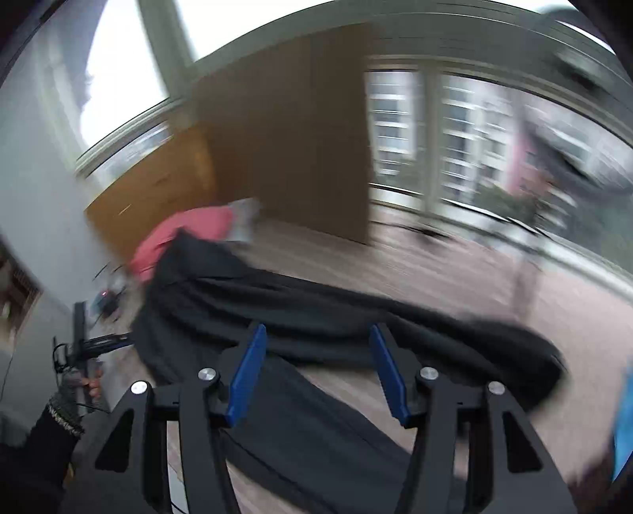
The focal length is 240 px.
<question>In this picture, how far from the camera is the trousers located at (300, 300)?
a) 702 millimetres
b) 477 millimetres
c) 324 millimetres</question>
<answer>b</answer>
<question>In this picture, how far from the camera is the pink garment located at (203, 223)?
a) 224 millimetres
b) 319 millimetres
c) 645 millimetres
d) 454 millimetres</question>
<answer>c</answer>
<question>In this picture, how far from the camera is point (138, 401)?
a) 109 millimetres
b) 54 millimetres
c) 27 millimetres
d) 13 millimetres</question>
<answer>b</answer>
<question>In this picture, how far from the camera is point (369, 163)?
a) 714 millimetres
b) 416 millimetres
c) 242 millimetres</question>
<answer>b</answer>
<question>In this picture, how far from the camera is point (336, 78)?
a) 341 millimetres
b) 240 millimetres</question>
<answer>a</answer>
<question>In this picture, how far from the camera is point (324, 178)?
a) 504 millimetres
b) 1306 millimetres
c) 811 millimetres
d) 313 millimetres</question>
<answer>a</answer>
